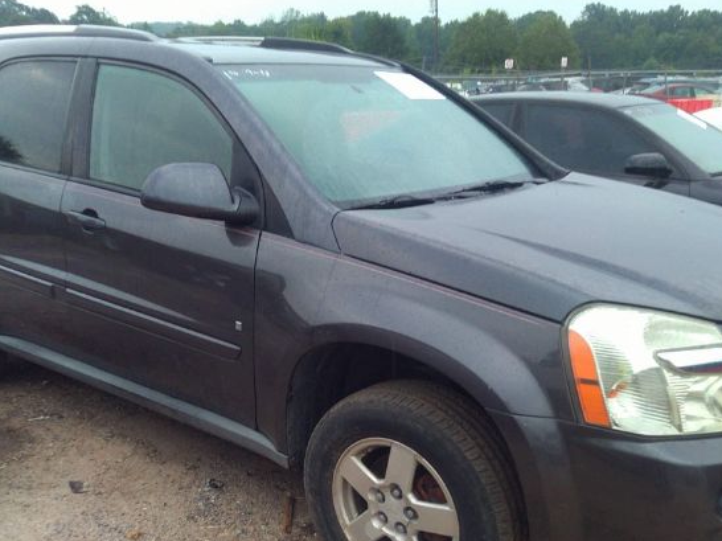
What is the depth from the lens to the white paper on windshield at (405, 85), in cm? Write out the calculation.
Opposite edges: (374, 73), (445, 99)
Actual span across the view ≈ 34.5 cm
Span in pixels = √((445 - 374)² + (99 - 73)²) = 76 px
Focal length ≈ 850 px
Depth = focal length × actual span / span in pixels = 850 × 34.5 / 76 = 385.9 cm
